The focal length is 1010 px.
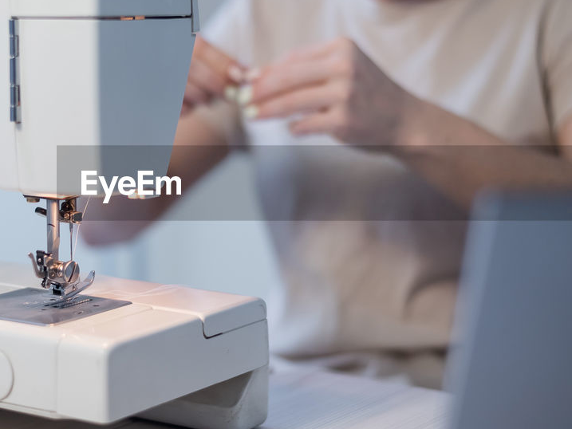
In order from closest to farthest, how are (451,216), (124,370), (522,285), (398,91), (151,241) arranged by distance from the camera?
(522,285) < (124,370) < (398,91) < (451,216) < (151,241)

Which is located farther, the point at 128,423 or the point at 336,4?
the point at 336,4

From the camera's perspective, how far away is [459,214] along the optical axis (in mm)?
1424

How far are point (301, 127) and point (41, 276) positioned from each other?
1.49 ft

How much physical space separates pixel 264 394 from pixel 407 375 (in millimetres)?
595

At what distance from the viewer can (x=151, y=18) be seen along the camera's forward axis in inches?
27.8

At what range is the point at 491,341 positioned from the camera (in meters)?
0.43

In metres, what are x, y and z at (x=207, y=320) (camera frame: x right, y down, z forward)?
(-0.06, 0.08, 0.74)

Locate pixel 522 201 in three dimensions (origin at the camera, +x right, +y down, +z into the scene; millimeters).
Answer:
(92, -5, 403)

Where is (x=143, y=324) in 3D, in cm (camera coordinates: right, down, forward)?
(-10, 8, 71)

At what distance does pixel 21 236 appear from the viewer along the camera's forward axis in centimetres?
229

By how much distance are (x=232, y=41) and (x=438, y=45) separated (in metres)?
0.34

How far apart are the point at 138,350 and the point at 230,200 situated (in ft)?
7.51

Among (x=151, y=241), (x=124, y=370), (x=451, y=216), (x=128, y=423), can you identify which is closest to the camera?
(x=124, y=370)

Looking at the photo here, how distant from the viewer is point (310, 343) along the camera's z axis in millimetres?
1431

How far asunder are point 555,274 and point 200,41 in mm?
859

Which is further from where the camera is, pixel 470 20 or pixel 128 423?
pixel 470 20

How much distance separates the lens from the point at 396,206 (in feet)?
4.77

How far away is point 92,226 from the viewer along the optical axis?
155cm

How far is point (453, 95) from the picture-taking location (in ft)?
4.81

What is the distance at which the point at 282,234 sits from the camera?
1524 mm

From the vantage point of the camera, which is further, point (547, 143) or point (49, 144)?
point (547, 143)

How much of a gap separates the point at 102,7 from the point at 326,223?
841mm
